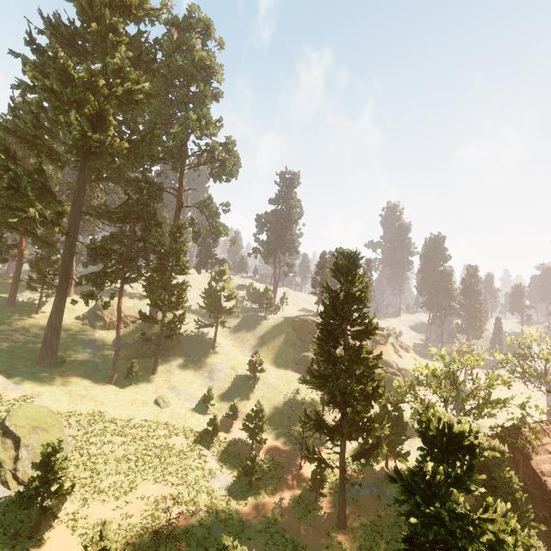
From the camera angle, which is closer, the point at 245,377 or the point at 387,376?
the point at 245,377

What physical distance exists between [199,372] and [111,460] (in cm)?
2053

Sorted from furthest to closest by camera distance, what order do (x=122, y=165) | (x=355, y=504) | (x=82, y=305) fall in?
(x=82, y=305), (x=122, y=165), (x=355, y=504)

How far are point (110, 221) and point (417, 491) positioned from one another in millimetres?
48740

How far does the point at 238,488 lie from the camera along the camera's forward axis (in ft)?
89.3

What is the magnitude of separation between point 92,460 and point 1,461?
666 centimetres

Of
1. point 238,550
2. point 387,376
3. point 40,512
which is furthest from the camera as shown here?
point 387,376

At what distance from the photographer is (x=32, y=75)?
30.7 m

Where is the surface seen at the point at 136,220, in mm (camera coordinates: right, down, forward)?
(-20740, -8155, 41094)

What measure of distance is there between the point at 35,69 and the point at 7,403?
3840cm

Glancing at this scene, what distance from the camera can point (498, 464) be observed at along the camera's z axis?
20469 mm

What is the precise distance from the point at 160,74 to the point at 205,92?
8.81 m

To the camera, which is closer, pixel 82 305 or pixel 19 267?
pixel 19 267

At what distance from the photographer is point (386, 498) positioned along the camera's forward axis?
87.6 feet

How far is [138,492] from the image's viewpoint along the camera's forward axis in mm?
23891

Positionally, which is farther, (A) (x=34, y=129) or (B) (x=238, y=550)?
(A) (x=34, y=129)

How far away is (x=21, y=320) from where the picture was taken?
4416cm

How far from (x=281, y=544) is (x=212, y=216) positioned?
48.0 metres

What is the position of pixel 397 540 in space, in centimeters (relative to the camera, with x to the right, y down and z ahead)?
(985, 2141, 2228)

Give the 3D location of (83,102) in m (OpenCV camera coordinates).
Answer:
(-24.40, -22.10, 35.09)

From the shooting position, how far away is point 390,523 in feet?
78.6

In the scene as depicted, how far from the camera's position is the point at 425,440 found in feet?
44.4

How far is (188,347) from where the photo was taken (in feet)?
174
